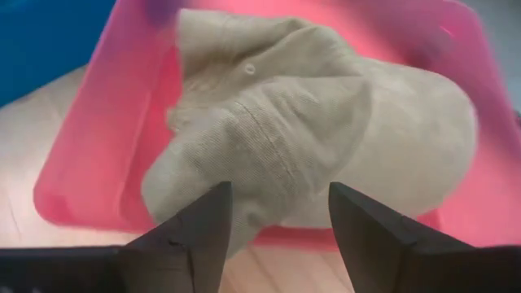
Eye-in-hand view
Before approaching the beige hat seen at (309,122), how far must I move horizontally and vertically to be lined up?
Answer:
right 0.013m and up 0.024m
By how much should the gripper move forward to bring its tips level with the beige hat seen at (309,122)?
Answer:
0.021m
